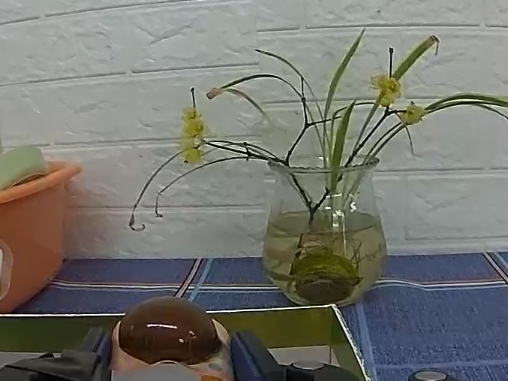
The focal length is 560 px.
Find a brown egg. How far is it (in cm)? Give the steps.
Position in the image: (160, 330)
Opposite edges: (118, 329), (216, 331)
Span in the image = sqrt((216 - 118)**2 + (331 - 329)**2) = 98 px
Real span ~ 2.5 cm
Depth = focal length * real span / span in the image = 560 * 2.5 / 98 = 14.3 cm
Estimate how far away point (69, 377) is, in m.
0.098
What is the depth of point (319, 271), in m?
0.456
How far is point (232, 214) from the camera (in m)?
0.610
